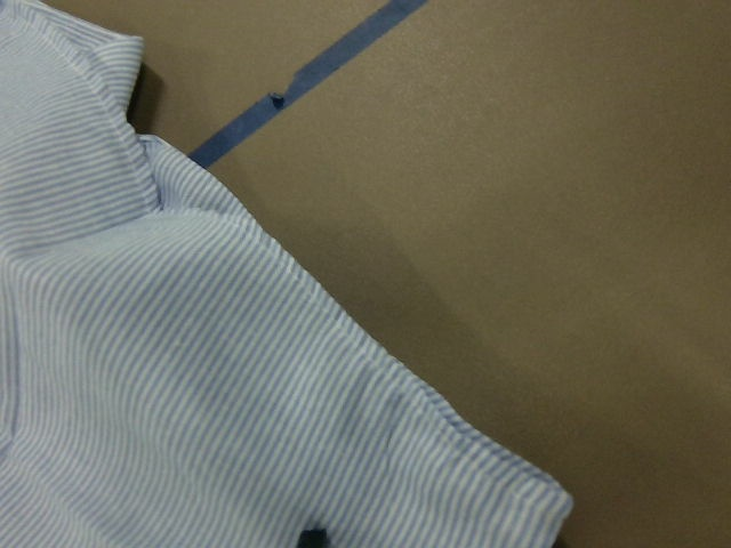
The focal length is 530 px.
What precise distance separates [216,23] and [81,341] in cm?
13.6

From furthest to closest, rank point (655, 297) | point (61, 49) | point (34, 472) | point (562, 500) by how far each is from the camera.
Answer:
point (61, 49) → point (34, 472) → point (655, 297) → point (562, 500)

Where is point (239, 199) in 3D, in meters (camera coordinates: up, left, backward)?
(0.026, 0.046, -0.191)

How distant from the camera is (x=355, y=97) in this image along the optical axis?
189 millimetres

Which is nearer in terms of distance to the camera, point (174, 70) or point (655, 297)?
point (655, 297)

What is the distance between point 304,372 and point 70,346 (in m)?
0.07

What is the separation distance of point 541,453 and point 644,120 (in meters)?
0.11

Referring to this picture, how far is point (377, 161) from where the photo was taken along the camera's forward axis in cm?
18.2

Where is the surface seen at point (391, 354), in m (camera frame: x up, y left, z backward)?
(-0.026, -0.008, -0.167)

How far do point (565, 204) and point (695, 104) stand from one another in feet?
0.16

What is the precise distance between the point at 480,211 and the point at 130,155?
12.2cm

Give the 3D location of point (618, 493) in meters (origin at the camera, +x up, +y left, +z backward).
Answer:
(-0.061, -0.069, -0.145)

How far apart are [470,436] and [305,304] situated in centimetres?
6.0

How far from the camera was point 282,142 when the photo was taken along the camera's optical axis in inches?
7.56

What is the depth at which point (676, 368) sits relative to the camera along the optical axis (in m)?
0.15

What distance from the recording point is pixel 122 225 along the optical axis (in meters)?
0.18

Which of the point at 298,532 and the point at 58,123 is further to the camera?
the point at 58,123

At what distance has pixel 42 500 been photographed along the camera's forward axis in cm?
17.4

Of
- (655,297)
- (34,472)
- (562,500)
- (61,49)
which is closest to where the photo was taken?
(562,500)

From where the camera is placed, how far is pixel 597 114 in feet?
0.55

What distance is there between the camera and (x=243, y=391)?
0.15 metres

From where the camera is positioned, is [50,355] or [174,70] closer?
[50,355]

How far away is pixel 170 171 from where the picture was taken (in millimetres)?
185
